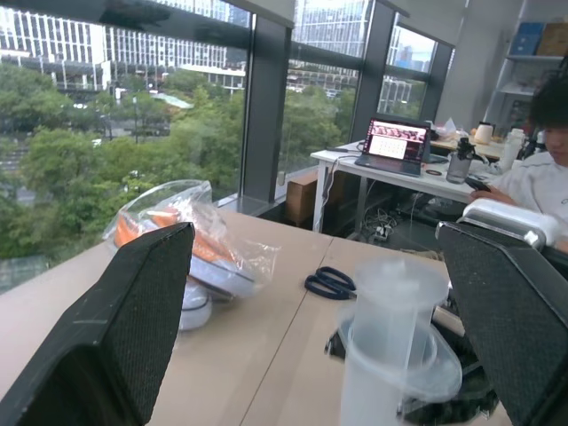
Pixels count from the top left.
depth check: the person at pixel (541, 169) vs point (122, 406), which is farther the person at pixel (541, 169)
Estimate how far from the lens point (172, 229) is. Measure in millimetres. ~92 millimetres
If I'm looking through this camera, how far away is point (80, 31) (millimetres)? ~919 millimetres
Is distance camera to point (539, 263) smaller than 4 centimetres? no
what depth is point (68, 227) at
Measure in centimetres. ~100.5 centimetres
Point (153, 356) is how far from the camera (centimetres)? ~7.2 centimetres
